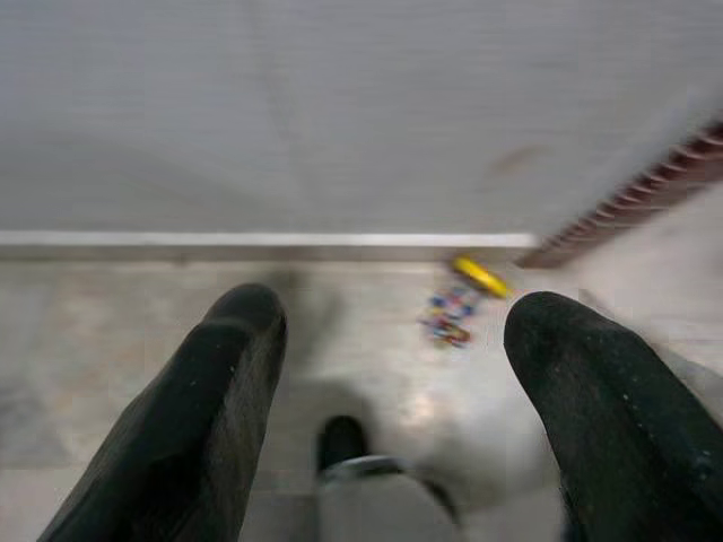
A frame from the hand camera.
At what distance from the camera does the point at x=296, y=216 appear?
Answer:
51.4 centimeters
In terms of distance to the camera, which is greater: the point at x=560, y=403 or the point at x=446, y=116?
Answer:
The point at x=446, y=116
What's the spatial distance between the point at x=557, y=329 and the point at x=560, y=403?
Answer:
1.4 centimeters
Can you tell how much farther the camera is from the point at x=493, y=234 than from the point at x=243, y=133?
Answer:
25.3 centimeters
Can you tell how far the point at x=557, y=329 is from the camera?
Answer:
8.3 centimeters
